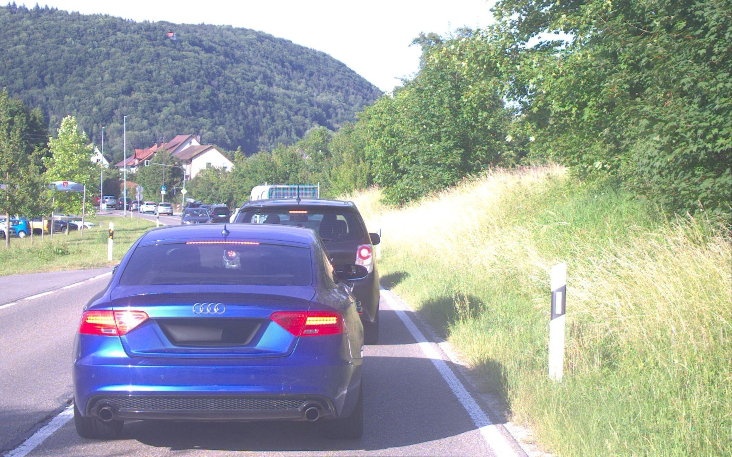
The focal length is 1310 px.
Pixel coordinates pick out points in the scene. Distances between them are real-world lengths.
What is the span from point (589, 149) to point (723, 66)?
5788mm

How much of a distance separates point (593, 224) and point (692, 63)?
5514 millimetres

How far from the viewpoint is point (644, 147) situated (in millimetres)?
22660

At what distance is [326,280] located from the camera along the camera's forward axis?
796 cm

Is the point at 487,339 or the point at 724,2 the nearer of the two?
the point at 487,339

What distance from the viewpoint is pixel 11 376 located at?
37.9 feet

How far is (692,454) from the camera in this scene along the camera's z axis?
697 centimetres

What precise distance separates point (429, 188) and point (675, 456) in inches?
2065

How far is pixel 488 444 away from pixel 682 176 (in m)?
14.1

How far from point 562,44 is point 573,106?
3.34 meters

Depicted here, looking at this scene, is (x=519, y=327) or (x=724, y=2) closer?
(x=519, y=327)

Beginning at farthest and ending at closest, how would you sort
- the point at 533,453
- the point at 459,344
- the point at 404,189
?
the point at 404,189
the point at 459,344
the point at 533,453

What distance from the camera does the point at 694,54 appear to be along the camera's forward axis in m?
20.3

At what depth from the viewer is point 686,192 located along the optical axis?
62.0 ft

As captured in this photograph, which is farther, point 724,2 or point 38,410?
point 724,2

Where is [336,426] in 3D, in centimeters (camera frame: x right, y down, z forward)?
(-17, 122, 791)

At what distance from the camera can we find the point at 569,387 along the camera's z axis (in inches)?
397

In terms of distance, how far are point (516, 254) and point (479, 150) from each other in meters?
34.0

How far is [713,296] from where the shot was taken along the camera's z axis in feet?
40.0

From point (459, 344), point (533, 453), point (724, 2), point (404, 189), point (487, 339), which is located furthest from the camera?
point (404, 189)

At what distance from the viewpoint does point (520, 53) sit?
28.3 m

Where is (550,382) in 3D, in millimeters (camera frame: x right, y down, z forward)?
(1467, 1238, 10266)

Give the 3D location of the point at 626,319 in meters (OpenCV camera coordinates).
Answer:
(2.78, 1.01, 13.79)
